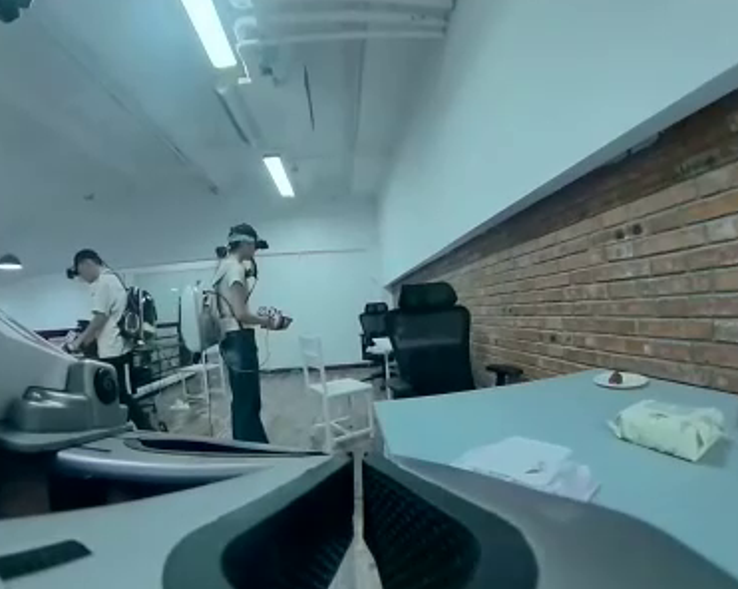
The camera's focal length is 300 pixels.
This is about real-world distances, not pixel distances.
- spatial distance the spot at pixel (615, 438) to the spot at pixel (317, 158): 3.99 metres.
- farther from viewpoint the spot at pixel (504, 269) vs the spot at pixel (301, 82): The spot at pixel (301, 82).
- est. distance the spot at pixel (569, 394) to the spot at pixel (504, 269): 0.95 metres.
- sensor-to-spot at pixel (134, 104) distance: 2.27 metres.
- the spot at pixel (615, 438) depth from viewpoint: 0.40 metres.
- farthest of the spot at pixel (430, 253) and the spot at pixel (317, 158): The spot at pixel (317, 158).
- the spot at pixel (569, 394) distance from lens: 0.66 metres.
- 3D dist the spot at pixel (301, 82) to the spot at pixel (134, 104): 1.81 metres.
